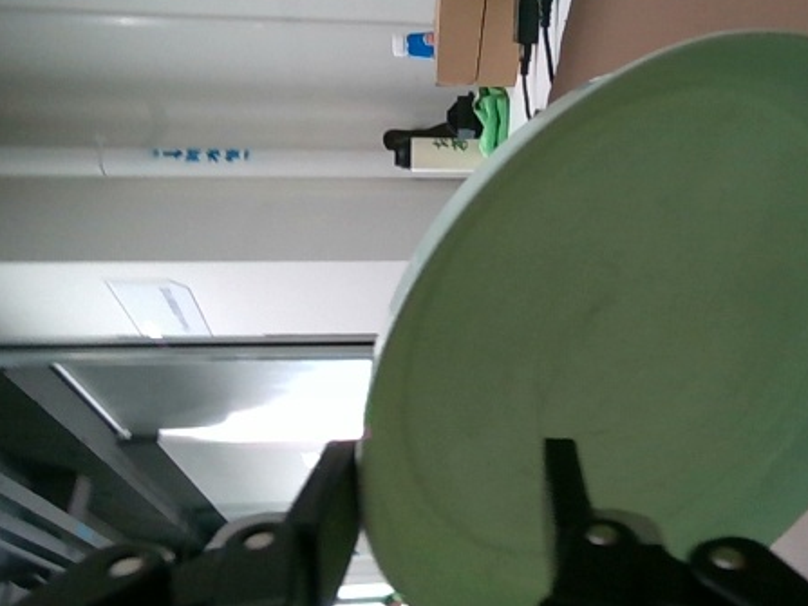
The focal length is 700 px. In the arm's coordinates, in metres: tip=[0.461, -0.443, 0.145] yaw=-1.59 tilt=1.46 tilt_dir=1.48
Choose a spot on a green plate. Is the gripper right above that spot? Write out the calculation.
Green plate: pixel (667, 313)
Where the gripper would land: (449, 477)
Error right in the image ~ -0.014 m (measured parallel to the ground, though from here the point appears right of the landing spot)
Error up in the image ~ 0.035 m
Image right, in the arm's axes = (cos(yaw), sin(yaw)) = (cos(-1.59), sin(-1.59)) = (-0.019, -1.000)
Image up, in the arm's axes = (-sin(yaw), cos(yaw)) = (1.000, -0.019)
Move = error right * image right + error up * image up = -0.014 * (-0.019, -1.000) + 0.035 * (1.000, -0.019) = (0.035, 0.013) m
Target = tip + move = (0.461, -0.443) + (0.035, 0.013) = (0.496, -0.430) m
Length of the move = sqrt(0.035**2 + 0.013**2) = 0.037 m
Lined up (within 0.02 m)? 0.037 >= 0.02, so no
